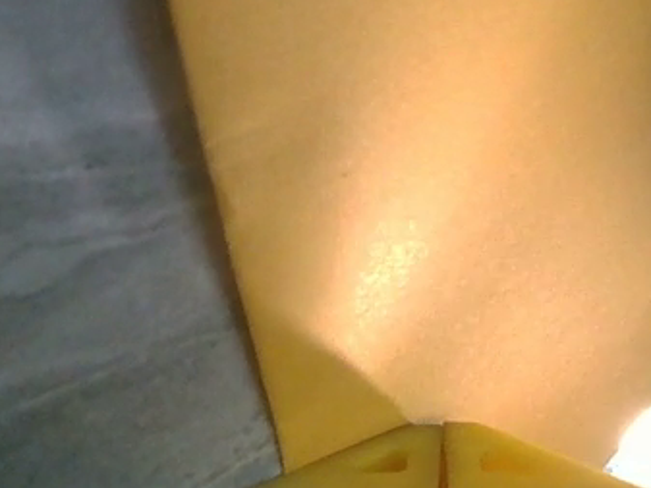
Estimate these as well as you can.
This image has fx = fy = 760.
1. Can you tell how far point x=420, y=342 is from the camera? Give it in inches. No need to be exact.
3in or so.
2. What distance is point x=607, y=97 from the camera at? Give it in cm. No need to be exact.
Close to 9cm.
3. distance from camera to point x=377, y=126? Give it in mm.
It's about 63mm away.
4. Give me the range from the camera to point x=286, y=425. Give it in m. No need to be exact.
Roughly 0.07m from the viewpoint.
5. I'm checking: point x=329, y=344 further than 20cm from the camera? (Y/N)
N
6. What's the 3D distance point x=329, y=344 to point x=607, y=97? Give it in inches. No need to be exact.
I'd say 2in.
